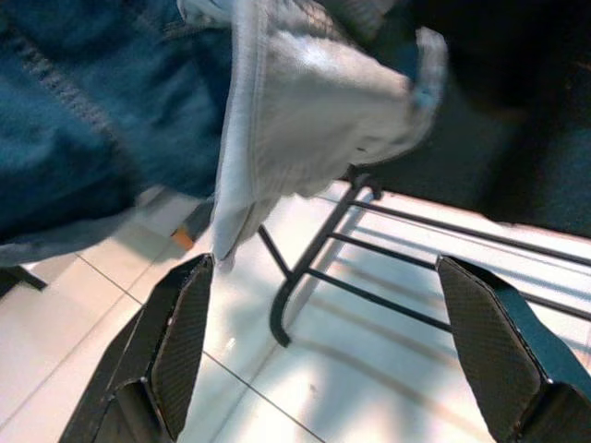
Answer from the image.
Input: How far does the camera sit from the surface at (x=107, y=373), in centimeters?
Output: approx. 7.1 cm
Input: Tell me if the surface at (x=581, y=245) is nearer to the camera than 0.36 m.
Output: no
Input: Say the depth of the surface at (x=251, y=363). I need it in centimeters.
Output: approx. 82.6 cm
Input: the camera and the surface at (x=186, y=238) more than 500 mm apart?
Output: yes
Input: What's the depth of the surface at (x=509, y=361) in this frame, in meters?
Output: approx. 0.077 m
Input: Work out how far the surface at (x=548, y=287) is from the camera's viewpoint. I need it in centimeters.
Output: approx. 70.6 cm
